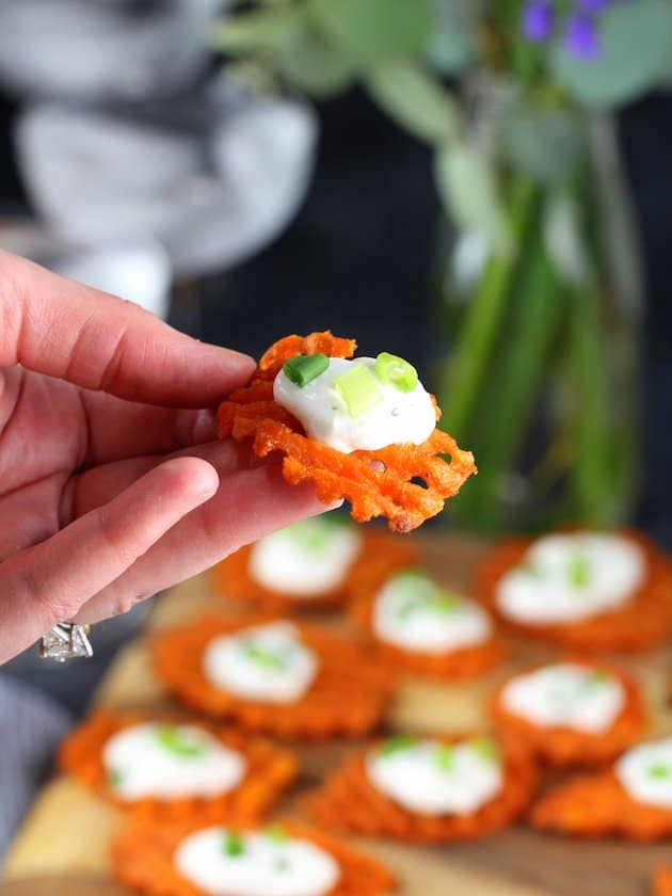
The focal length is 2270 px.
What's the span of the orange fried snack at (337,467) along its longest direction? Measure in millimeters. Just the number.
49
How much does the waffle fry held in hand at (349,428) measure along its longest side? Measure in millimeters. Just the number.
49
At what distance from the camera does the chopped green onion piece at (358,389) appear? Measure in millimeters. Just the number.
469
